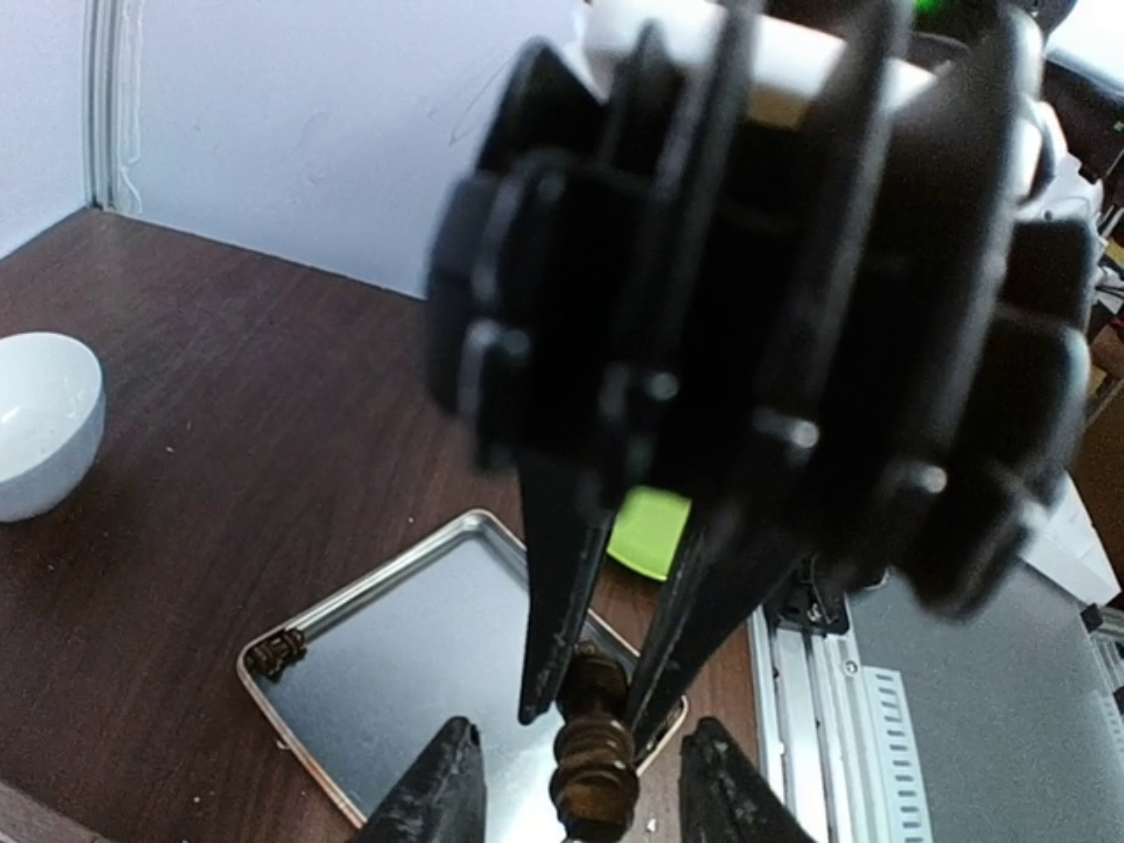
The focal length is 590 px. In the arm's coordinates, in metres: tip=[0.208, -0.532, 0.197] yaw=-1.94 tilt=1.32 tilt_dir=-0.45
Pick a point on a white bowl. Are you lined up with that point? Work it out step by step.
White bowl: pixel (67, 434)
Where the gripper would land if it went straight down: (585, 745)
Offset right in the picture ≈ -0.231 m
Offset up in the picture ≈ 0.126 m
Picture right, in the arm's axes = (cos(yaw), sin(yaw)) = (cos(-1.94), sin(-1.94)) = (-0.361, -0.933)
Picture up, in the arm's axes = (-sin(yaw), cos(yaw)) = (0.933, -0.361)
Move = offset right * picture right + offset up * picture up = -0.231 * (-0.361, -0.933) + 0.126 * (0.933, -0.361) = (0.201, 0.170) m
New position = tip + move = (0.208, -0.532) + (0.201, 0.170) = (0.409, -0.362) m
Distance to move = sqrt(0.201^2 + 0.170^2) = 0.263 m
Lined up (within 0.02 m)? 0.263 >= 0.02, so no
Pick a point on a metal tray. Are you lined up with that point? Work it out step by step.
Metal tray: pixel (411, 648)
Where the gripper would land if it went straight down: (585, 745)
Offset right in the picture ≈ -0.036 m
Offset up in the picture ≈ 0.108 m
Picture right, in the arm's axes = (cos(yaw), sin(yaw)) = (cos(-1.94), sin(-1.94)) = (-0.361, -0.933)
Picture up, in the arm's axes = (-sin(yaw), cos(yaw)) = (0.933, -0.361)
Move = offset right * picture right + offset up * picture up = -0.036 * (-0.361, -0.933) + 0.108 * (0.933, -0.361) = (0.114, -0.005) m
New position = tip + move = (0.208, -0.532) + (0.114, -0.005) = (0.322, -0.537) m
Distance to move = sqrt(0.114^2 + (-0.005)^2) = 0.114 m
Lined up (within 0.02 m)? 0.114 >= 0.02, so no
